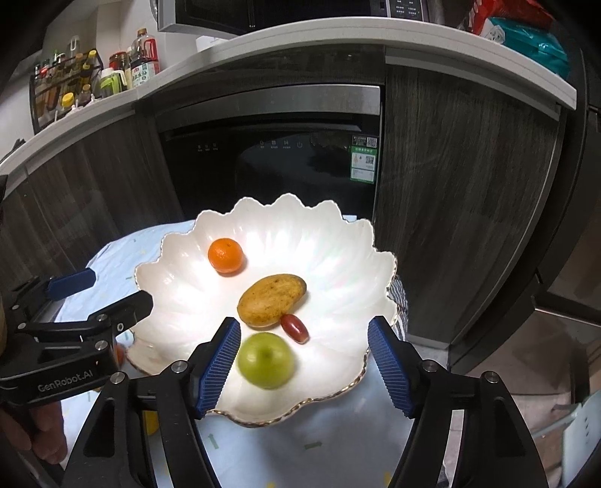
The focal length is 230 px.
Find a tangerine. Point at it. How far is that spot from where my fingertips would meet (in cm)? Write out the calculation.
Where the fingertips would meet: at (305, 322), depth: about 12.9 cm
Tangerine: at (225, 255), depth: about 27.3 cm
Forward = object depth - fingertip depth = 27.3 - 12.9 = 14.4 cm
Right of the fingertips: about -9.7 cm
Down from the fingertips: about -4.1 cm
Total distance = sqrt(forward^2 + right^2 + down^2) = sqrt(14.4^2 + (-9.7)^2 + (-4.1)^2) = 17.8 cm
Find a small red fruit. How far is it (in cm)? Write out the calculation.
Position in the image: (295, 327)
Opposite edges: (283, 315), (306, 342)
Span in the image = sqrt((306 - 283)^2 + (342 - 315)^2) = 35 px
Physical span: about 3.3 cm
Depth = focal length * physical span / span in the image = 230 * 3.3 / 35 = 21.7 cm
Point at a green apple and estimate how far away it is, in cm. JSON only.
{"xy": [265, 359], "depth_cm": 16.1}
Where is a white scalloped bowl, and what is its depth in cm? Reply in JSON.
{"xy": [338, 255], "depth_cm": 27.3}
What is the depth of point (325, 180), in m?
0.418
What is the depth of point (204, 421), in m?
0.161
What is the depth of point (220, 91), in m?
0.358
